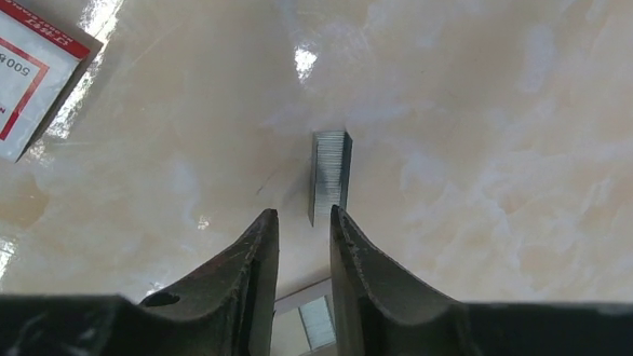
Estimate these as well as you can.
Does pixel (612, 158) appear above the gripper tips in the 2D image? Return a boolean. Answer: true
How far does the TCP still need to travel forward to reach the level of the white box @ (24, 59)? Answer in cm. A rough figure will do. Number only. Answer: 1
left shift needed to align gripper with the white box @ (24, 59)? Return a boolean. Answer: true
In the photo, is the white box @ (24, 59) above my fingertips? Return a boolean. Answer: true
